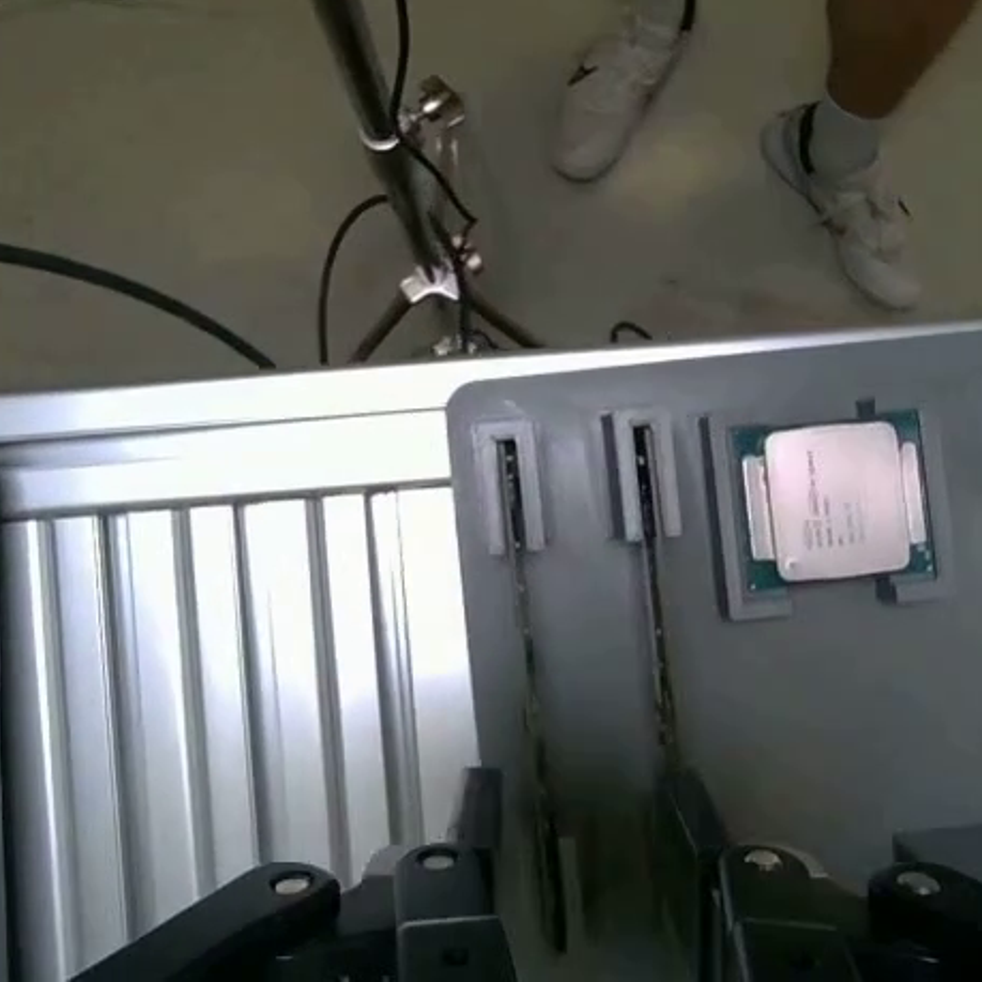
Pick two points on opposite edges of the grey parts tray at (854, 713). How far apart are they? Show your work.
Physical size: about 15.3 cm
Opposite edges: (792, 351), (840, 875)
Size in the image = sqrt((840 - 792)^2 + (875 - 351)^2) = 526 px
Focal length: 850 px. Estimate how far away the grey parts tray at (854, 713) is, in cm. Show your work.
Depth = focal length * physical size / size in the image = 850 * 15.3 / 526 = 24.7 cm
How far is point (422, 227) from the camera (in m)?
0.578
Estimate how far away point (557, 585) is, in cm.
24.3
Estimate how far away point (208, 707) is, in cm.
24.6
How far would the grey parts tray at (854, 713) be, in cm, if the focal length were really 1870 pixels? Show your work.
Depth = focal length * physical size / size in the image = 1870 * 15.3 / 526 = 54.4 cm
